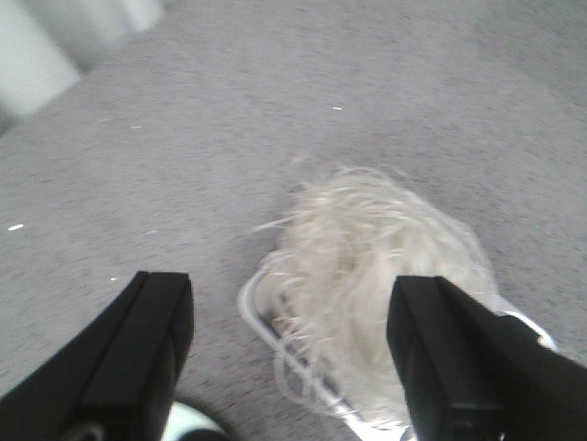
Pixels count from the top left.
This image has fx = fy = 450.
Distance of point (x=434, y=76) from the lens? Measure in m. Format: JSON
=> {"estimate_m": 0.468}
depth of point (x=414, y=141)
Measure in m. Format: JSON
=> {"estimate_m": 0.440}
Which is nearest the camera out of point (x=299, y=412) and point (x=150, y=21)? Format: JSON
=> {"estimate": "point (x=299, y=412)"}
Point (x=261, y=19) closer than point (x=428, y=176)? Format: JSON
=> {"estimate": false}
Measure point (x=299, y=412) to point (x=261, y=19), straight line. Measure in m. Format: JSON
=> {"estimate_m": 0.414}
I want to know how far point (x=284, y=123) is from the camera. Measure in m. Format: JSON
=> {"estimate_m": 0.460}
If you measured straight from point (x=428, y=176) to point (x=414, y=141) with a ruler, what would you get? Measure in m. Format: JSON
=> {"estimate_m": 0.040}
